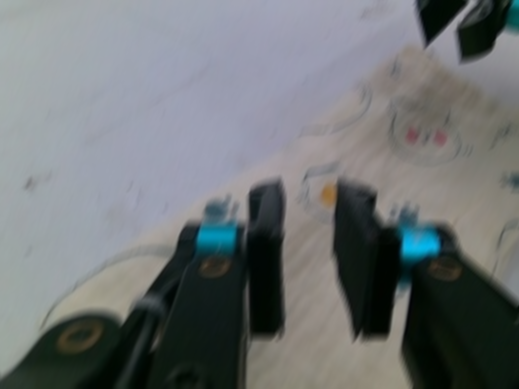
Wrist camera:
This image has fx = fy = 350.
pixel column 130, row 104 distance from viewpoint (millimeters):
240
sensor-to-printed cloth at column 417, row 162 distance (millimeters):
221
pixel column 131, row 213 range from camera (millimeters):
184
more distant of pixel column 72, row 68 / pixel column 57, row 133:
pixel column 72, row 68
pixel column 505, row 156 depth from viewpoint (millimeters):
232
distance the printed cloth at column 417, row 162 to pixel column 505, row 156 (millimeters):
67
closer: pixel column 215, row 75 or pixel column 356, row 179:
pixel column 356, row 179
